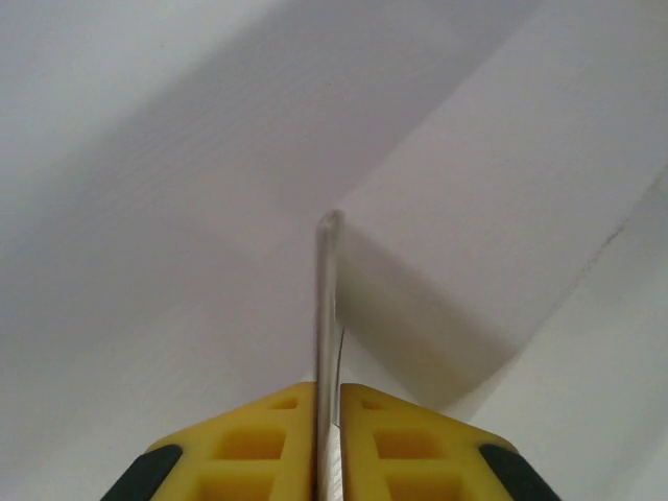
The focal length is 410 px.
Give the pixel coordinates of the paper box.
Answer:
(329,283)

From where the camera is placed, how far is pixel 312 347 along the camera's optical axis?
18.5 cm

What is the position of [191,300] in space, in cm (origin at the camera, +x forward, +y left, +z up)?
(17.3, 5.9, -2.1)

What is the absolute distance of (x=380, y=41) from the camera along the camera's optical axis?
8.38 inches

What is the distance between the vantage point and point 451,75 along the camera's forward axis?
223mm

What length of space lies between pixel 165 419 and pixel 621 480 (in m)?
0.232

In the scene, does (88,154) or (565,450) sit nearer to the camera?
(88,154)

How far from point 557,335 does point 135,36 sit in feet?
0.823

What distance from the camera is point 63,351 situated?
157 mm

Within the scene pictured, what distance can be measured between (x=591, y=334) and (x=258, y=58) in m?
0.223

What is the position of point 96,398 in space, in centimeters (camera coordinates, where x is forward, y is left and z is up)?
(15.9, 9.2, -5.8)

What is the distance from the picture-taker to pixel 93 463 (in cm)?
15.6

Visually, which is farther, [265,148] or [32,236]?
[265,148]

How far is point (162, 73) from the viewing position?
7.07 inches

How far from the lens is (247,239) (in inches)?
7.18

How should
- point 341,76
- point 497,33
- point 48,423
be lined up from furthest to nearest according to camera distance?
1. point 497,33
2. point 341,76
3. point 48,423

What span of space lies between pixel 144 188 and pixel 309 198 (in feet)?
0.235

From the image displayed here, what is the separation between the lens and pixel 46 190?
0.531 ft
